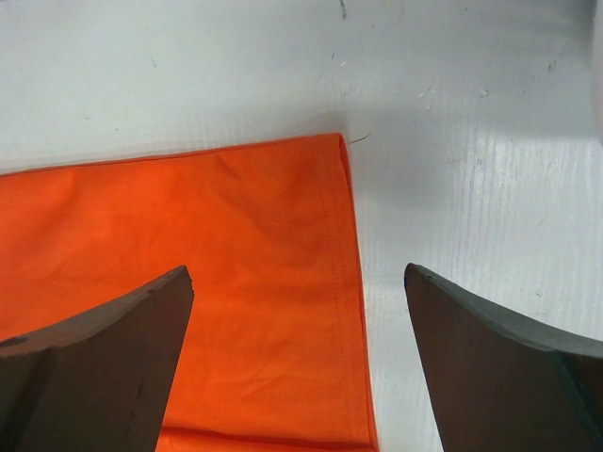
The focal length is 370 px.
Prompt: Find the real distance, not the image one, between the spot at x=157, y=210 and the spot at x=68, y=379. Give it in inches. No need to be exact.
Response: 8 in

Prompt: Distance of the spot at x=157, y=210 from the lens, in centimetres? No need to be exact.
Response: 25 cm

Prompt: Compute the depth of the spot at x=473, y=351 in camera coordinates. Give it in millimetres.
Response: 92 mm

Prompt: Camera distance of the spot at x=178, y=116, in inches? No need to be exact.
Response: 9 in

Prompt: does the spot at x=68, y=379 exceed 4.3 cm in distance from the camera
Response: yes

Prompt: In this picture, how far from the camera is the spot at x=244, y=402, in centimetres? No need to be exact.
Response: 28 cm

